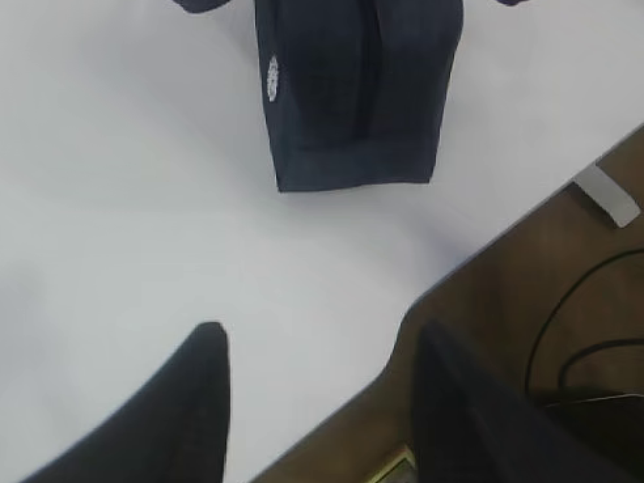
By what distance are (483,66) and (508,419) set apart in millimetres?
528

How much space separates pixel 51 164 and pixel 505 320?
0.91 metres

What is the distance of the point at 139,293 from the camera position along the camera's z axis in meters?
0.51

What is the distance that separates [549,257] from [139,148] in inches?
36.67

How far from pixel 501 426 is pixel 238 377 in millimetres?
415

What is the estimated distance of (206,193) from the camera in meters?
0.54

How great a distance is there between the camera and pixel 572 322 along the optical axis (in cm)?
121.6

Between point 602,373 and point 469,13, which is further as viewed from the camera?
point 602,373

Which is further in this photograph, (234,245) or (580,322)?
(580,322)

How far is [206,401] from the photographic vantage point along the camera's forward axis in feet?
0.32

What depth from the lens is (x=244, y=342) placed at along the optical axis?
1.615 ft

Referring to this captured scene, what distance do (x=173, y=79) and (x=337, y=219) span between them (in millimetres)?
203

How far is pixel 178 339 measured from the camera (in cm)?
49.3

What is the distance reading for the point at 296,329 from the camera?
49.4cm

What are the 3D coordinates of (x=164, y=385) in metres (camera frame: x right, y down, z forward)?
(-0.023, 0.020, 0.094)

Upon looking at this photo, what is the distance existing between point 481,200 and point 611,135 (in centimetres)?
12.7

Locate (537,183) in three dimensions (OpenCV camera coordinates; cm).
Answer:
(17.6, -4.7, 53.0)

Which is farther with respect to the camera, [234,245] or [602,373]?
[602,373]

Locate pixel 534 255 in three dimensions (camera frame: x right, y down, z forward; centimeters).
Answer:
(41.1, 2.7, 126.2)

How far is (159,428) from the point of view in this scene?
0.08 metres

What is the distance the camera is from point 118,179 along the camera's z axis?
542 millimetres
